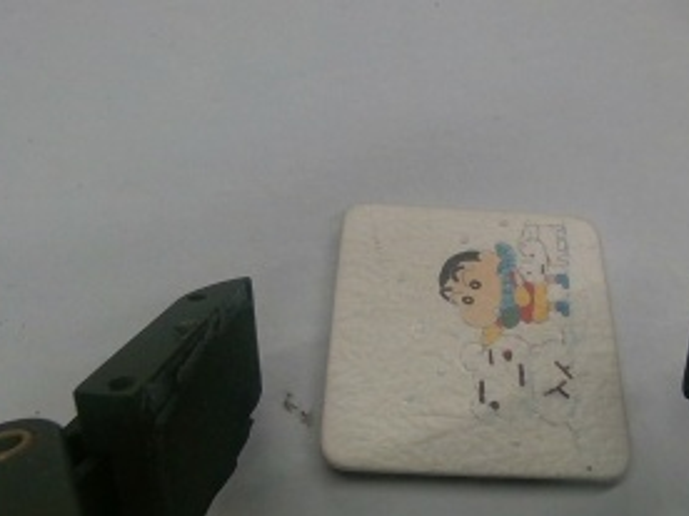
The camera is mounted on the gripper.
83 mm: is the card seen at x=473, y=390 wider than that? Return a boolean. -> false
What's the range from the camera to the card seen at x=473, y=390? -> around 0.103 m
